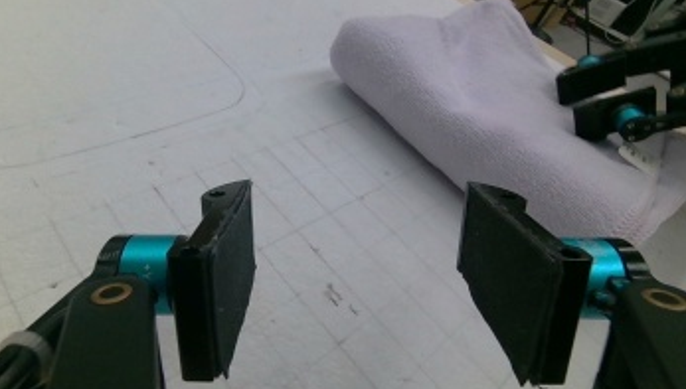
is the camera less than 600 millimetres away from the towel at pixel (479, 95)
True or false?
True.
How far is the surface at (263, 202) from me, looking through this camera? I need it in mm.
That's 185 millimetres.
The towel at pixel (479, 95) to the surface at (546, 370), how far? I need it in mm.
roughly 207 millimetres
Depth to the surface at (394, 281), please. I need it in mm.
178 millimetres from the camera.
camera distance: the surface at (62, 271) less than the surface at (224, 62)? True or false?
True.
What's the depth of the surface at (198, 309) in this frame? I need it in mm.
It's about 72 millimetres away.
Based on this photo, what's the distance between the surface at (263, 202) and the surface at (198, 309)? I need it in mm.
Just about 114 millimetres.
